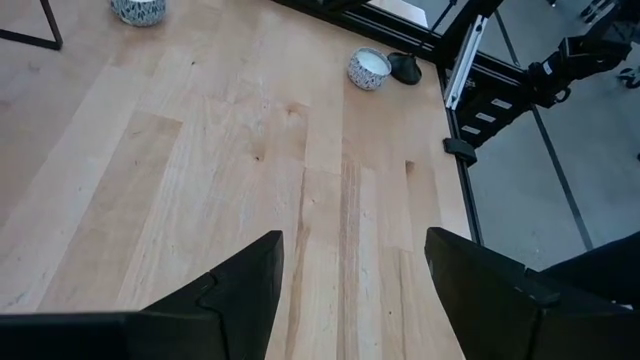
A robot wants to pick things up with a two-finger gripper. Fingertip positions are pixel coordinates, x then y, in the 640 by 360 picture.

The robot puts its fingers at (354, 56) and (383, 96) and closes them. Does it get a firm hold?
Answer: Yes

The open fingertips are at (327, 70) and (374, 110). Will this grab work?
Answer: No

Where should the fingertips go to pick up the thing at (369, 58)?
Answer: [[343, 59], [387, 88]]

